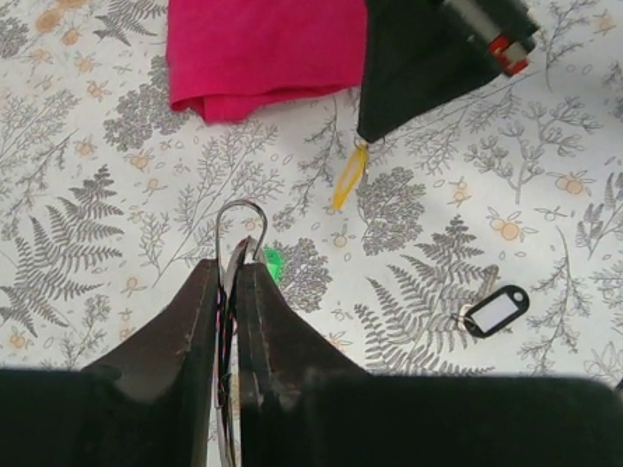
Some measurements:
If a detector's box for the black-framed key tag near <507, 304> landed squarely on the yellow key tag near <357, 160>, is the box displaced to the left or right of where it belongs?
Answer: left
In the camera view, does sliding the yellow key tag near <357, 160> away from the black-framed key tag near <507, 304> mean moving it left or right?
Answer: left
